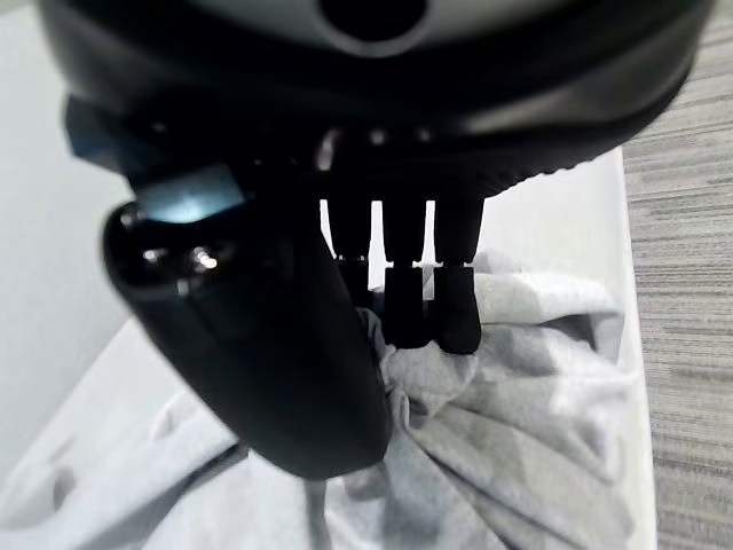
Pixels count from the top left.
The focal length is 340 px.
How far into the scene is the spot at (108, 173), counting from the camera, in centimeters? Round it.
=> 50
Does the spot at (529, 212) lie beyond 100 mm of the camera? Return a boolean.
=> True
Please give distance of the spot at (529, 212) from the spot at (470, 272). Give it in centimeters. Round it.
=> 17
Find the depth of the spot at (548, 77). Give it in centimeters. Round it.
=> 6
